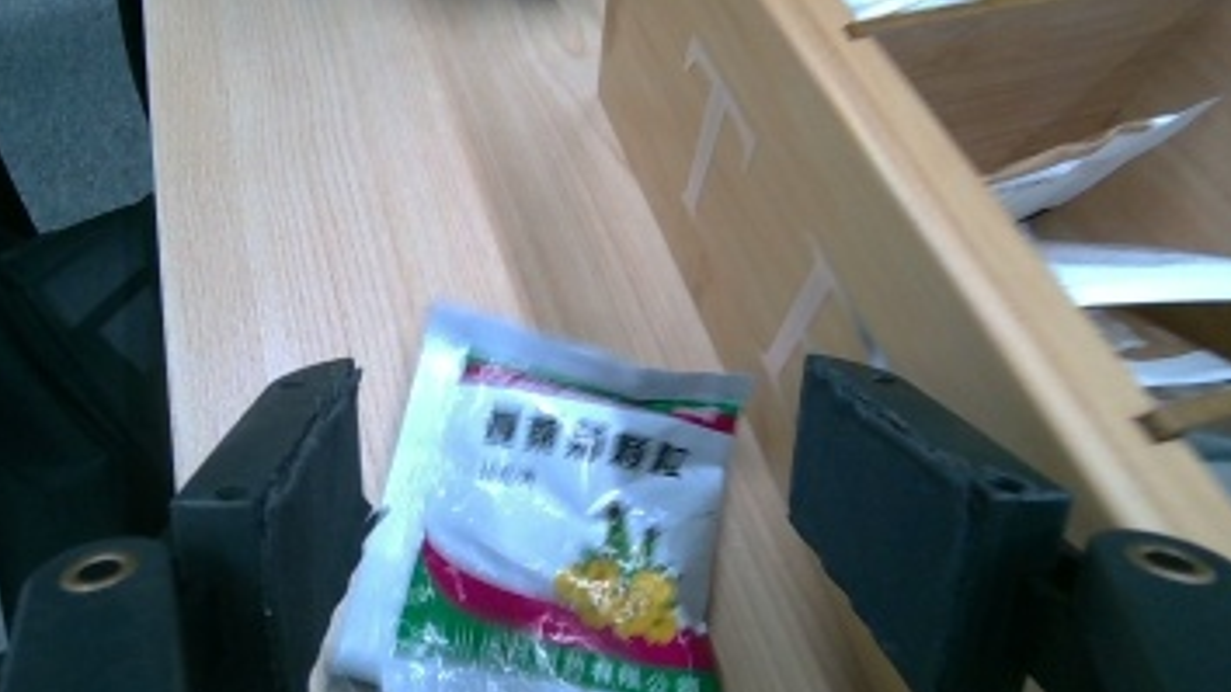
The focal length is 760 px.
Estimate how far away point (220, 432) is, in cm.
16.5
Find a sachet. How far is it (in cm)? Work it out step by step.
Position in the image: (561, 572)
Edges: (385, 502), (710, 579)
Size in the image = √((710 − 385)² + (579 − 502)²) = 334 px
Physical size ≈ 6.6 cm
Distance from the camera = focal length × physical size / size in the image = 760 × 6.6 / 334 = 15.0 cm
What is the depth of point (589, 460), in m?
0.15
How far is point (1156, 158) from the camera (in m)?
0.14
